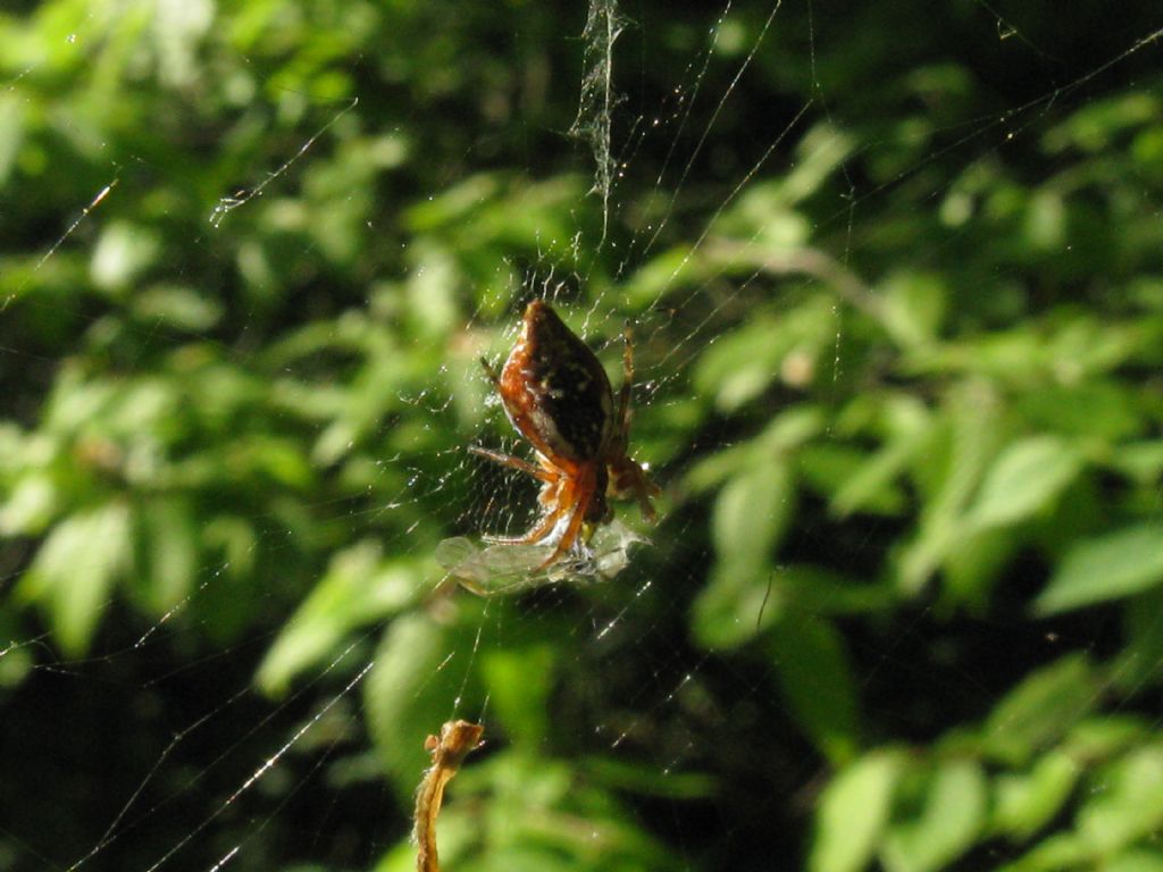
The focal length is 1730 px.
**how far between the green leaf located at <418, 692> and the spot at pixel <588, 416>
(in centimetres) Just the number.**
7.6

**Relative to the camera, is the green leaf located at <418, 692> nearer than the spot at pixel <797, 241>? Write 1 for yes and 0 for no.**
1

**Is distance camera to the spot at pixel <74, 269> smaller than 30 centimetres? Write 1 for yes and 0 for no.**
0

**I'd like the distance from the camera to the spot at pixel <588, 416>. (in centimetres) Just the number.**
38.0

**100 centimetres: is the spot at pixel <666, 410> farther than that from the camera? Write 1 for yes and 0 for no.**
0

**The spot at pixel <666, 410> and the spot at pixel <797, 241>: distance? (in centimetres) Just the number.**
6.2

